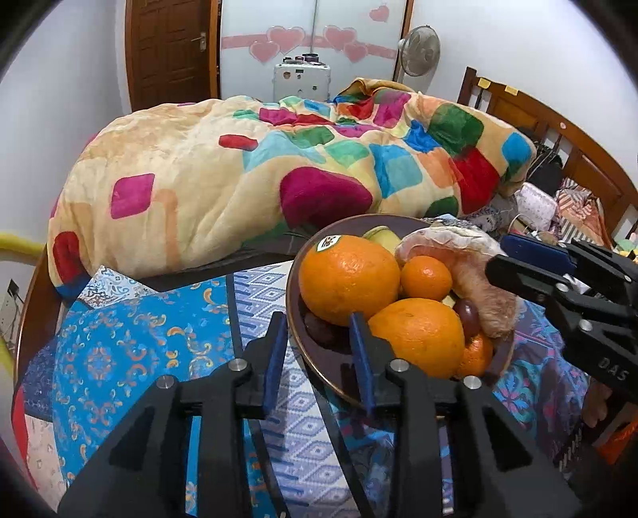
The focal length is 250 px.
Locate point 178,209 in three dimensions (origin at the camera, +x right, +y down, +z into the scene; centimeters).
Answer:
(-21.4, -7.2, 32.3)

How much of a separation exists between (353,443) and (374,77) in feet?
7.31

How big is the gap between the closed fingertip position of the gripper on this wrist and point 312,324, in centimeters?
3.3

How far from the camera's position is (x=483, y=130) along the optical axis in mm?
451

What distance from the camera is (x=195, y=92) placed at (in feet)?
5.57

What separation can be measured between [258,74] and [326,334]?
1914 mm

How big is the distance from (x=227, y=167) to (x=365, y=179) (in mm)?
241

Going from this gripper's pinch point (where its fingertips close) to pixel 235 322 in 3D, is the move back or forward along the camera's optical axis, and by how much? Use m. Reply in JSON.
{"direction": "forward", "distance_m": 0.043}

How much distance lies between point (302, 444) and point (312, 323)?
0.271ft

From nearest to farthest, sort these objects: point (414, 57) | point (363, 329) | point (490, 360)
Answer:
1. point (363, 329)
2. point (490, 360)
3. point (414, 57)

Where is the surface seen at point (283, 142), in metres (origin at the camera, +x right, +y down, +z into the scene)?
(-0.065, -0.203, 0.398)

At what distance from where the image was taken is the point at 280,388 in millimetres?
142

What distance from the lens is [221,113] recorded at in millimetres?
597

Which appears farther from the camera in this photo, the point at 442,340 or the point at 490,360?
the point at 490,360

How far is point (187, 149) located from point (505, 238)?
0.50 metres

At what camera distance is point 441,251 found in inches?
5.83

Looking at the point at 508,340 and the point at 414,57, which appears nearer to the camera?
the point at 508,340

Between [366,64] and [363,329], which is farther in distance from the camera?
[366,64]

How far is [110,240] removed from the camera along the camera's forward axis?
0.30 m

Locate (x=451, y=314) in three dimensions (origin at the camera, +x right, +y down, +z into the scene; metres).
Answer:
(0.069, 0.031, 0.114)

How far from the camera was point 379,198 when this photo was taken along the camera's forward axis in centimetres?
42.1

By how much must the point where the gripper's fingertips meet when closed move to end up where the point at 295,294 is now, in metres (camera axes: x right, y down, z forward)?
(-0.017, -0.008, 0.043)

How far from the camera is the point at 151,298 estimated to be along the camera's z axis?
0.17 m

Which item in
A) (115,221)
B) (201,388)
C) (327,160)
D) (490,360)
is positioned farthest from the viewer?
(327,160)

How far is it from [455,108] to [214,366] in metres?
0.75

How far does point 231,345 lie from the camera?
16.1cm

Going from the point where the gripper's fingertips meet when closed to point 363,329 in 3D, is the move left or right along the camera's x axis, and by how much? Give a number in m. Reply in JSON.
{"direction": "right", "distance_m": 0.019}
